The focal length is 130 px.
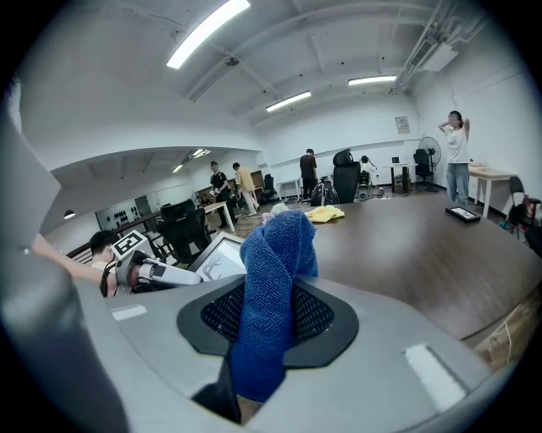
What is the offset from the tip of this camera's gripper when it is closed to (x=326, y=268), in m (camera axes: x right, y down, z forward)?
(0.154, 0.098, 0.206)

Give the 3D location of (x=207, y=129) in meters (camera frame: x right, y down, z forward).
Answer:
(-1.598, -2.079, 2.677)

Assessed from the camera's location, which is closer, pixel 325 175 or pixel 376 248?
pixel 376 248

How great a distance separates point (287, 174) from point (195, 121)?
341.8 centimetres

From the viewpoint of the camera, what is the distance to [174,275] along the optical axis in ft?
0.51

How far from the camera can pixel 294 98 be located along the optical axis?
2.57 metres

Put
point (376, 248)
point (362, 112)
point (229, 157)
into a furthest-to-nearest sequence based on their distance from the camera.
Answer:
1. point (229, 157)
2. point (362, 112)
3. point (376, 248)

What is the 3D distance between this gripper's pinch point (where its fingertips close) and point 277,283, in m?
0.03

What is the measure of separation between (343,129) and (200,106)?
13.687ft

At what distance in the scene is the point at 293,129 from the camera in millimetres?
4027

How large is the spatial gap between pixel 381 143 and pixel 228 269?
4965 millimetres

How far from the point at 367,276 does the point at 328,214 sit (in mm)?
389

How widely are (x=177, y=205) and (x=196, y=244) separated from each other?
556 mm

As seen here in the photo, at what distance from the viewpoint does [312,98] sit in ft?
10.26

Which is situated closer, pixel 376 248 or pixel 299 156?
pixel 376 248

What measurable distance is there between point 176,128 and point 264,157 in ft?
10.77

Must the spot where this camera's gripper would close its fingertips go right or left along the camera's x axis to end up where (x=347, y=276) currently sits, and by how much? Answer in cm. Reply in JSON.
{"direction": "right", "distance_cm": 19.1}

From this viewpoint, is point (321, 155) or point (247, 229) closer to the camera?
point (247, 229)

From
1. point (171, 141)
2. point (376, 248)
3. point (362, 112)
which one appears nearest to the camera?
point (376, 248)

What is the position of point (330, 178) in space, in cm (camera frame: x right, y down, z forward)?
(201.7, -115.8, 407.2)

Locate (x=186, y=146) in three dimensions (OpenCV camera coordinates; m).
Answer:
(-1.839, -1.429, 2.286)

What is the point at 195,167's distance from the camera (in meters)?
5.00

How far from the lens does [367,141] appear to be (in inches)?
122.72

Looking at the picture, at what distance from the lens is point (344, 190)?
1.13m

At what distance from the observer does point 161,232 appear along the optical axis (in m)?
1.03

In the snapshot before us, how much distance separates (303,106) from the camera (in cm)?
344.1

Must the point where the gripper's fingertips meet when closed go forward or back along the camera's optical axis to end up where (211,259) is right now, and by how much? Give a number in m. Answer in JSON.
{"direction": "forward", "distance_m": 0.107}
